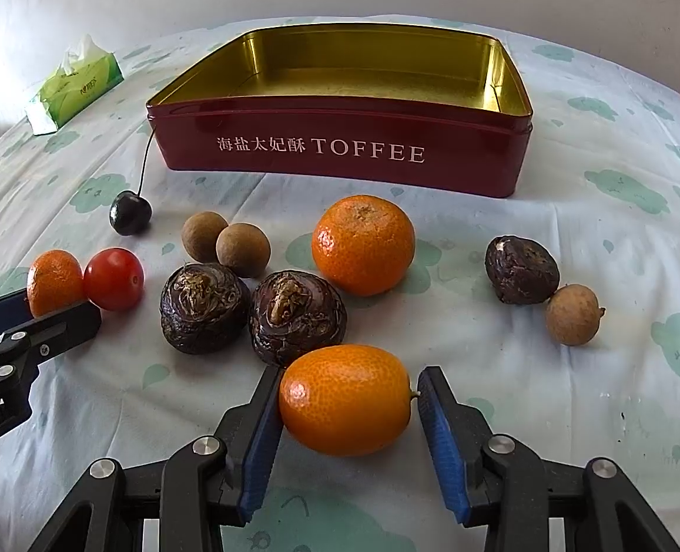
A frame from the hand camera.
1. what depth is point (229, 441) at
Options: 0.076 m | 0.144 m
0.076 m
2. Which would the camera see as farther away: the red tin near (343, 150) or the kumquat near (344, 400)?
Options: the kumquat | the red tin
the red tin
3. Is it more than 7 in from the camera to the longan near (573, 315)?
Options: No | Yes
No
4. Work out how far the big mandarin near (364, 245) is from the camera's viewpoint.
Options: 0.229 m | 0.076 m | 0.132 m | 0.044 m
0.132 m
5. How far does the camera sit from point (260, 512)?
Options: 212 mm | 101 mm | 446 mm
101 mm
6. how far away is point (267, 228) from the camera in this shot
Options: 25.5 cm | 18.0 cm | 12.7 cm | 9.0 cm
18.0 cm
